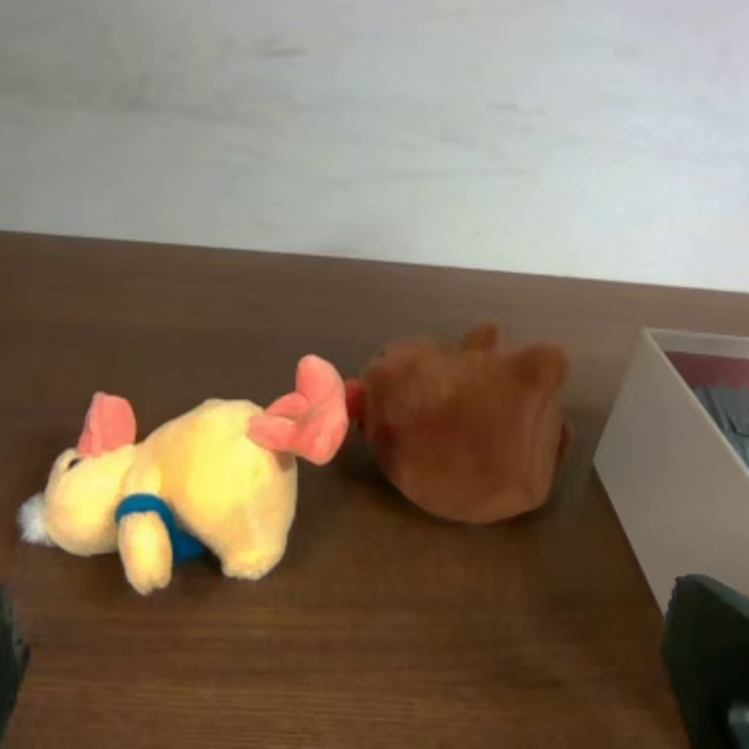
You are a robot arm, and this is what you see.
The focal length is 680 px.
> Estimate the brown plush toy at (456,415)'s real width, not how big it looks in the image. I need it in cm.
Side to side, the width of the brown plush toy at (456,415) is about 9.6 cm.
